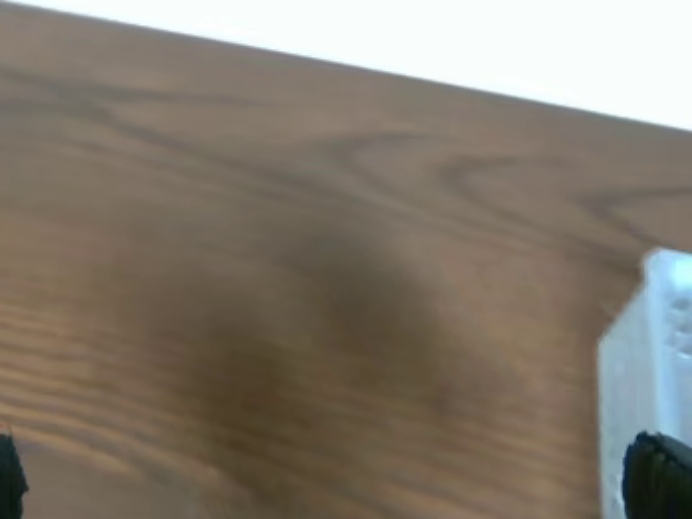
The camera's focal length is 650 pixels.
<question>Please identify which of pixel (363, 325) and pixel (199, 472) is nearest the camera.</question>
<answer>Pixel (199, 472).</answer>
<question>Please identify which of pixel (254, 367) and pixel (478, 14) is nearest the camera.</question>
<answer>Pixel (254, 367).</answer>
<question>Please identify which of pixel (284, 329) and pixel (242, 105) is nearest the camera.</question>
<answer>Pixel (284, 329).</answer>
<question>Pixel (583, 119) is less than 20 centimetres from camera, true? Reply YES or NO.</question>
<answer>NO.</answer>
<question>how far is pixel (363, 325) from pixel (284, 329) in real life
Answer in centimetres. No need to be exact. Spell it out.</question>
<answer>Five centimetres.</answer>
